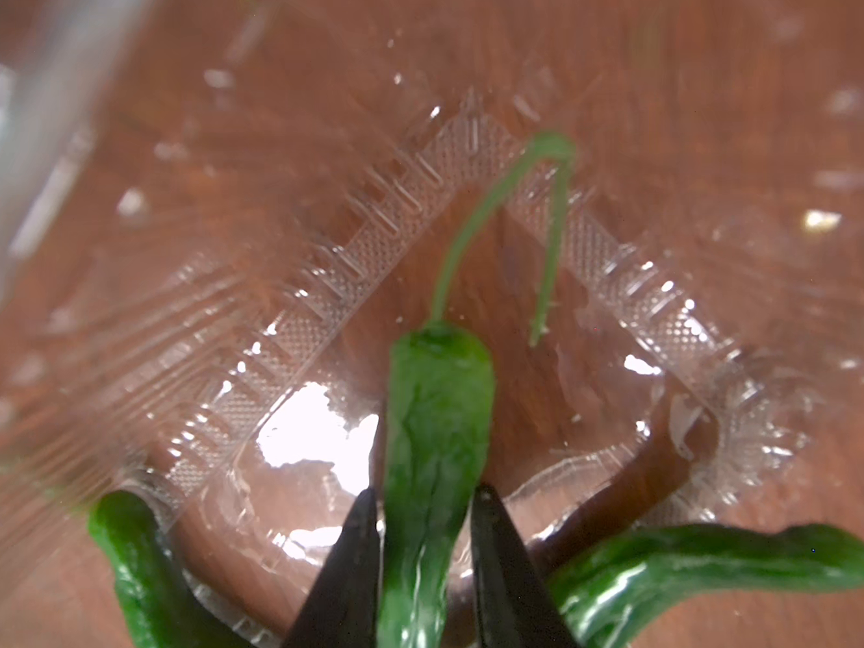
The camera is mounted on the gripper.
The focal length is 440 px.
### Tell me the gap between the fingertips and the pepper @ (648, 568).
Around 43 mm.

